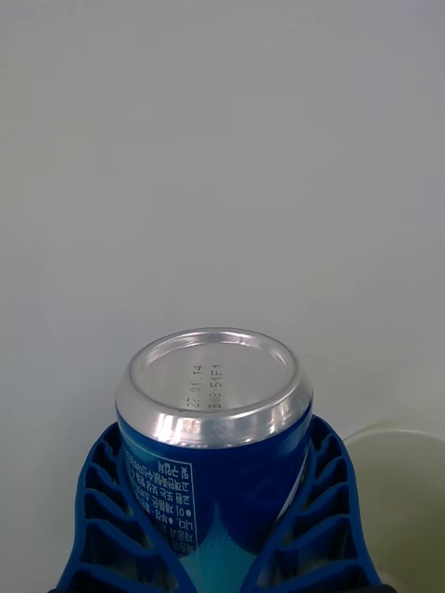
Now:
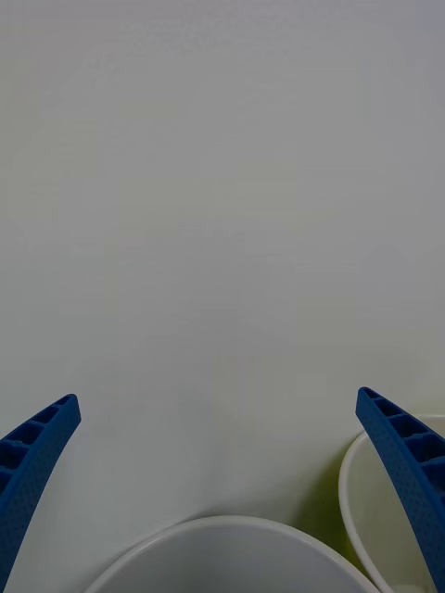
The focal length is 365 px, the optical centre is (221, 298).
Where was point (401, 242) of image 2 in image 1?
[384, 285]
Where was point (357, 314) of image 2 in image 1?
[341, 348]
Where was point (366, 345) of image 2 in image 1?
[346, 372]
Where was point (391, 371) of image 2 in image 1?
[366, 393]
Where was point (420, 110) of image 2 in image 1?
[411, 170]
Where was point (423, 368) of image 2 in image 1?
[393, 389]
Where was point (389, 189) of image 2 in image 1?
[378, 240]
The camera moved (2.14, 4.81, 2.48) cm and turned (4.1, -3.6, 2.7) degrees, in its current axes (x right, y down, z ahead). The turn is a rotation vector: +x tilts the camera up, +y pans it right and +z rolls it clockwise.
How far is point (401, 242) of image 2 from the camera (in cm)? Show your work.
Same point in image 1: (384, 285)
Lens distortion: small
Without the rotation = (384, 285) rotated by (-4.1, 3.6, -2.7) degrees = (412, 303)
Shift in y = 303 - 242 = 61 px
Pixels from centre = 303 - 298 = 5 px
Depth = (focal length * move down - pixels from centre * move ahead) / shift = (365 * 4.81 - 5 * 2.48) / 61 = (1755.65 - 12.4) / 61 = 1743.25 / 61 = 28.6 cm
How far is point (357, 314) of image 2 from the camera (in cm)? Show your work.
Same point in image 1: (341, 348)
Lens distortion: small
Without the rotation = (341, 348) rotated by (-4.1, 3.6, -2.7) degrees = (372, 370)
Shift in y = 370 - 314 = 56 px
Pixels from centre = 370 - 298 = 72 px
Depth = (focal length * move down - pixels from centre * move ahead) / shift = (365 * 4.81 - 72 * 2.48) / 56 = (1755.65 - 178.56) / 56 = 1577.09 / 56 = 28.2 cm
